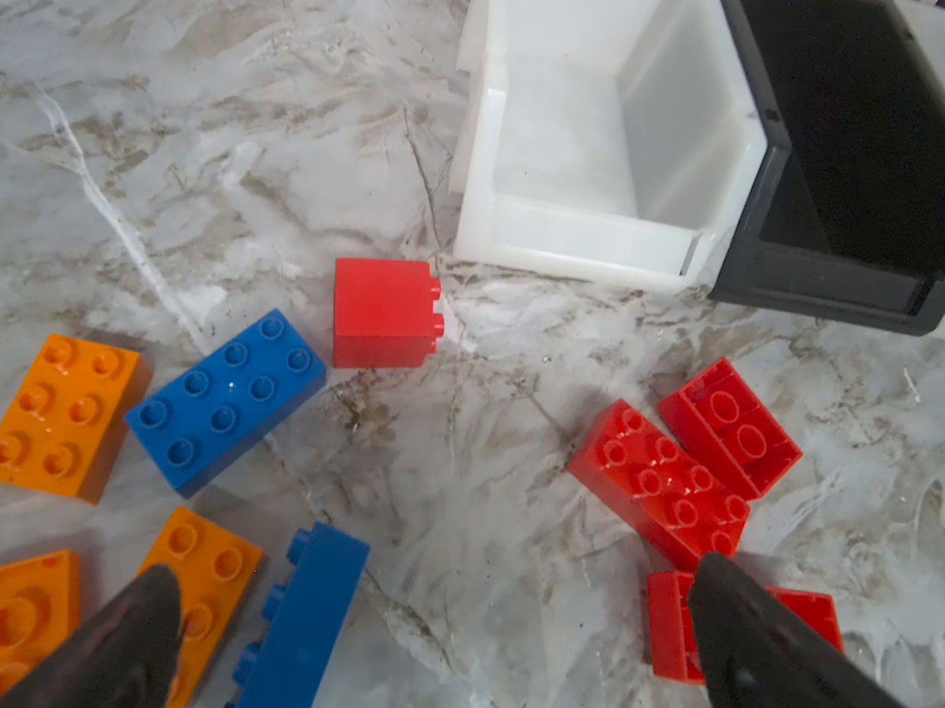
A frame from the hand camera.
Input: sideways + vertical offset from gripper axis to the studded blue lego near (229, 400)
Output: 7.2 cm left, 2.8 cm down
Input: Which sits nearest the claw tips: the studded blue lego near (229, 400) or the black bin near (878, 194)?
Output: the studded blue lego
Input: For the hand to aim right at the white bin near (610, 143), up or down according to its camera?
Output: up
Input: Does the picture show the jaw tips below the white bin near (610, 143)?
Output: yes
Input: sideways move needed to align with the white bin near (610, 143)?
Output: 11.1 cm right
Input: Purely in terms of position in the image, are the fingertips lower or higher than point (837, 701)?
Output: higher
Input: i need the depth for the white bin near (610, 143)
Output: 31.3 cm
